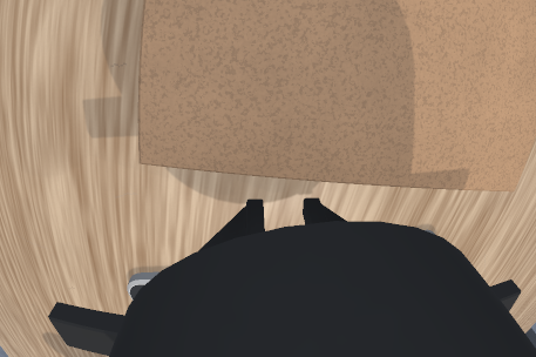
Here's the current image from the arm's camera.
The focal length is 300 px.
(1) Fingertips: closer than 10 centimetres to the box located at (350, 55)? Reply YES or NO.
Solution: YES
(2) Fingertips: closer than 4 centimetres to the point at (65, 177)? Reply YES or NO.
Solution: NO
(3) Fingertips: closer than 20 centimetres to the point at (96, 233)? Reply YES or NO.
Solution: YES
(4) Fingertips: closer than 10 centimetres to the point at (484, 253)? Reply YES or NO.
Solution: NO
